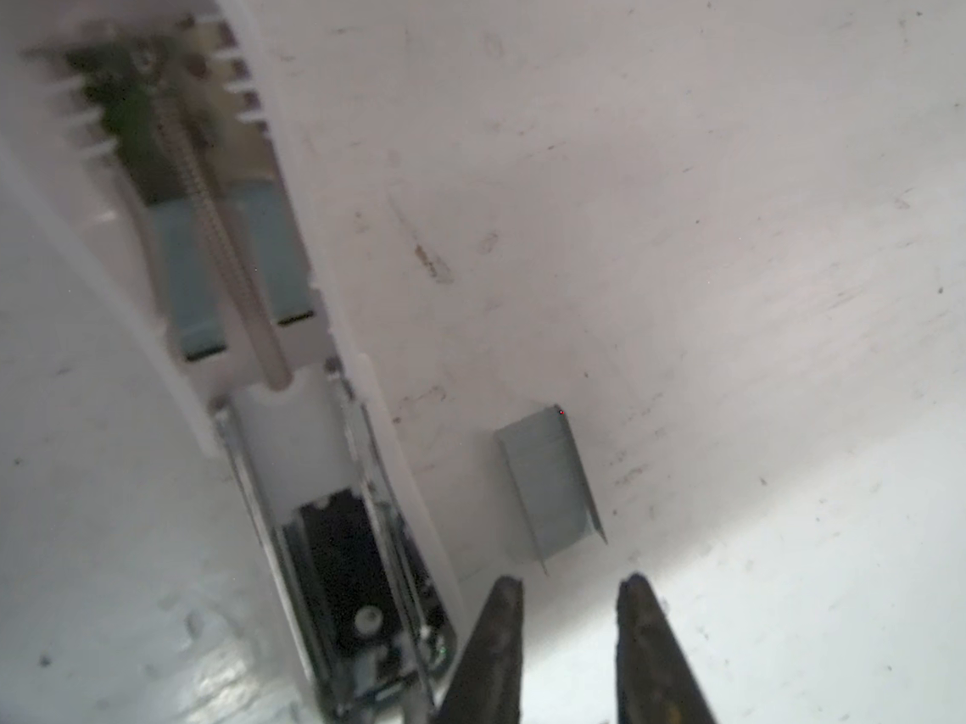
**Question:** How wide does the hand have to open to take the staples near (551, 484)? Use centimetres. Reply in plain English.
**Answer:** The breadth of the staples near (551, 484) is about 1.4 centimeters.

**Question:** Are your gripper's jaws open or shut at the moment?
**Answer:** They are open, with a gap between the two tips.

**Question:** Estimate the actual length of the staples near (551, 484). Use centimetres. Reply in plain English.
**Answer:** Physically, the staples near (551, 484) is about 2.6 centimeters in length.

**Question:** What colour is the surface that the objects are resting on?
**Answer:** White

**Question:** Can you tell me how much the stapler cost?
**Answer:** No, I can't tell its price from what I see.

